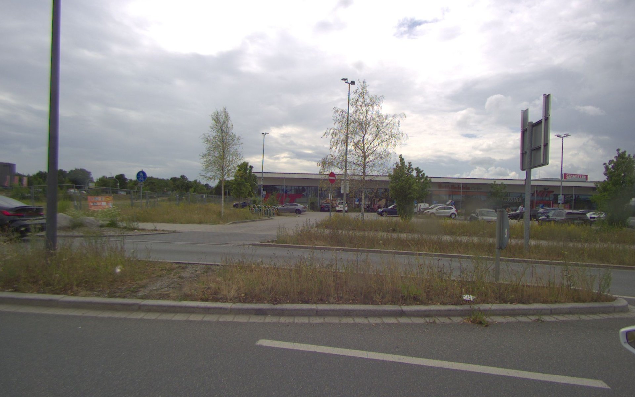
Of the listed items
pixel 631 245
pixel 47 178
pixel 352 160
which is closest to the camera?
pixel 47 178

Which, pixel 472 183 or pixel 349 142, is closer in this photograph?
pixel 349 142

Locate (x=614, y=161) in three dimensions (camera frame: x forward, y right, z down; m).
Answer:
(20.15, 18.23, -2.34)

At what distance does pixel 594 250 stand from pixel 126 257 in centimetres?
1257

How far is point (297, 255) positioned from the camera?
8222 millimetres

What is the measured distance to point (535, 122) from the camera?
10511mm

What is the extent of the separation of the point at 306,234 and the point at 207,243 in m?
3.30

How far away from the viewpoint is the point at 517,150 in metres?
11.4

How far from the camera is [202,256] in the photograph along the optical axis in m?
7.76

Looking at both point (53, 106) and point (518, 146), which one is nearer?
point (53, 106)

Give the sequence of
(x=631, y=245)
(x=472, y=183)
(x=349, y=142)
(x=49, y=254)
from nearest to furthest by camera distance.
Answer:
(x=49, y=254) → (x=631, y=245) → (x=349, y=142) → (x=472, y=183)

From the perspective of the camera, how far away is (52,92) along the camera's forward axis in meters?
5.44

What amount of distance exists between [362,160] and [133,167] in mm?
12782

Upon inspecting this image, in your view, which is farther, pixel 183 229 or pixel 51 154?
pixel 183 229

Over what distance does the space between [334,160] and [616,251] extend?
1151 centimetres

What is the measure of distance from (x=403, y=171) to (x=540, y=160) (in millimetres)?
13144

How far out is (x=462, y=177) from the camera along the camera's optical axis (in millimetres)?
58181

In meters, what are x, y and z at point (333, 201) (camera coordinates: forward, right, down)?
(63.94, 2.61, 0.21)

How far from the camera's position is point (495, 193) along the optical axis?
55200mm

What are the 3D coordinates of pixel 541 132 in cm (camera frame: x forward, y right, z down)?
(994, 677, -202)

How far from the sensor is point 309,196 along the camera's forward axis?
189ft

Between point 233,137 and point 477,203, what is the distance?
55097mm

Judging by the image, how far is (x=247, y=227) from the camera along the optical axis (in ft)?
48.4
